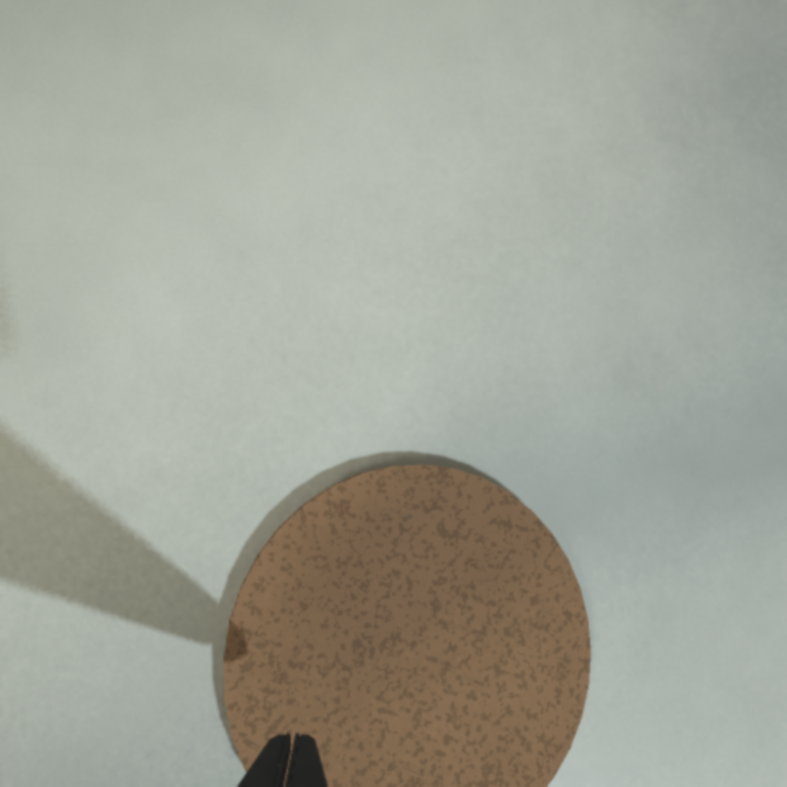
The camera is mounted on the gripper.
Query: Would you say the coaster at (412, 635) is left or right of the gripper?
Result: Right.
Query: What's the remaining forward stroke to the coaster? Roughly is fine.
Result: 29 mm.
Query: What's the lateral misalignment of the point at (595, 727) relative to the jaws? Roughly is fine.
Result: Right by 79 mm.
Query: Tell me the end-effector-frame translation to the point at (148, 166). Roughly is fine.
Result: Left by 43 mm, then up by 129 mm, then forward by 56 mm.
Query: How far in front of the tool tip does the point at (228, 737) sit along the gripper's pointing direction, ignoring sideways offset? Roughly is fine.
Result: 15 mm.
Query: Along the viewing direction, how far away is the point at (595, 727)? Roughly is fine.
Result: 185 mm.
